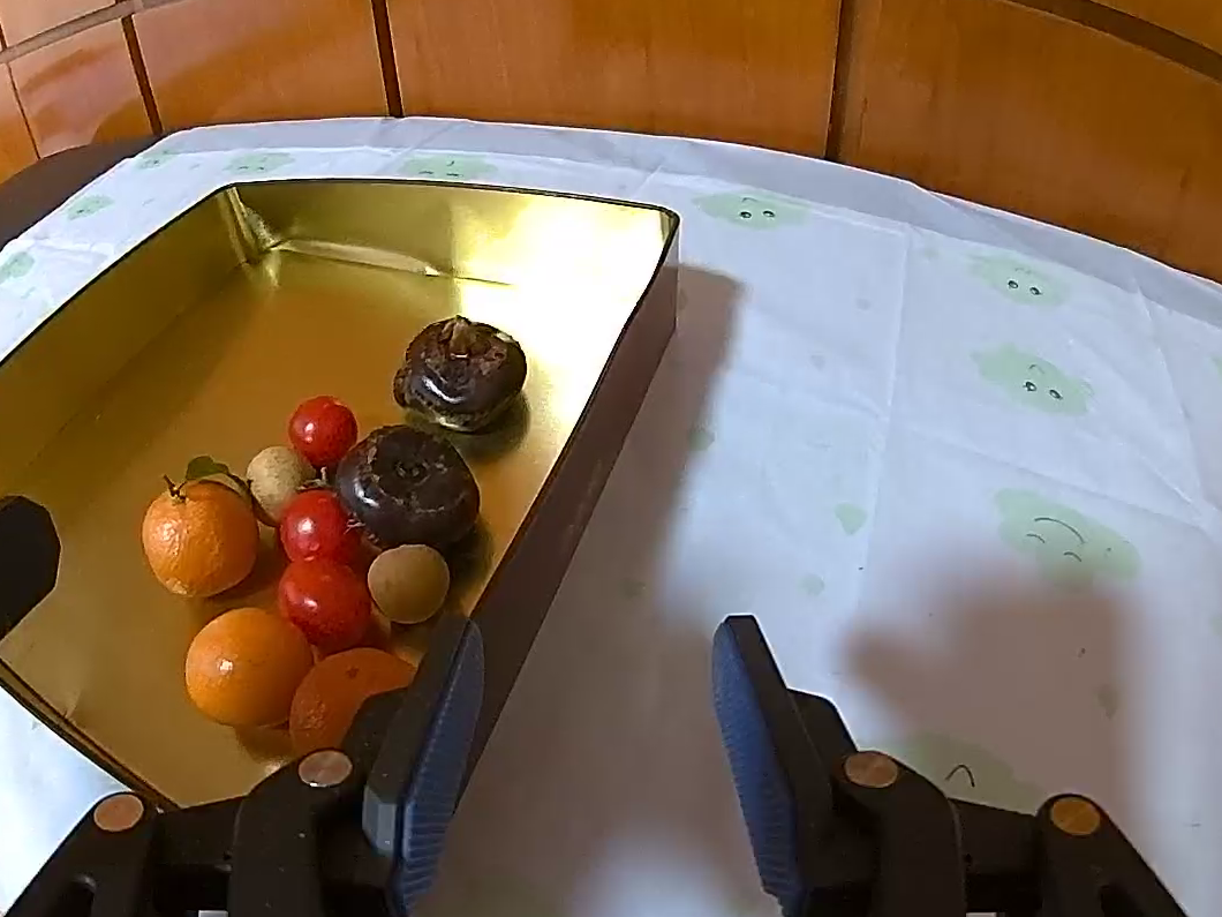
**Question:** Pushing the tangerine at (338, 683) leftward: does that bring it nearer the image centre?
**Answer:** No

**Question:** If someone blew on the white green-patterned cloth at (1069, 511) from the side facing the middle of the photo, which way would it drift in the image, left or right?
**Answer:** Right

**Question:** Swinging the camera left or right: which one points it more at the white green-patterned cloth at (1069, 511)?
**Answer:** Right

